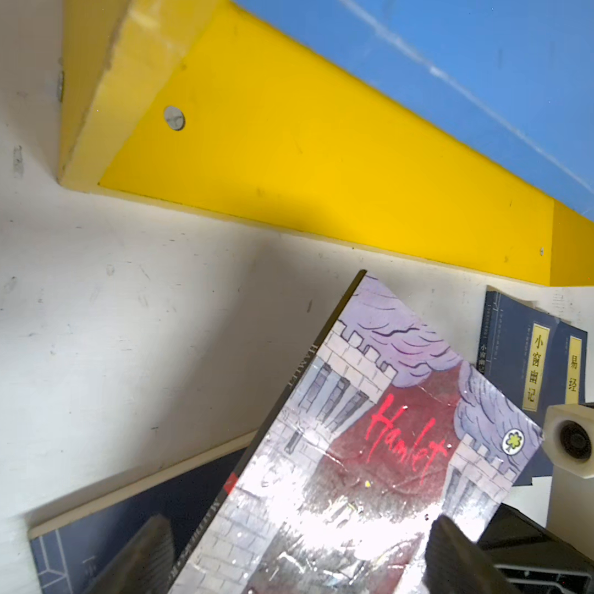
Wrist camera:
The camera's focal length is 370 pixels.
Which side should I shove the book at (389,441) from, right or left, so it slides out of the frame across the more distant side edge? Right
To spot the blue board at (580,90) near the beginning of an edge-to-edge sweep of the photo, should the sweep begin at the left or right edge? Right
If you kept only the pixel columns with index below width / 2, would the part of the blue board at (580,90) still be visible? No
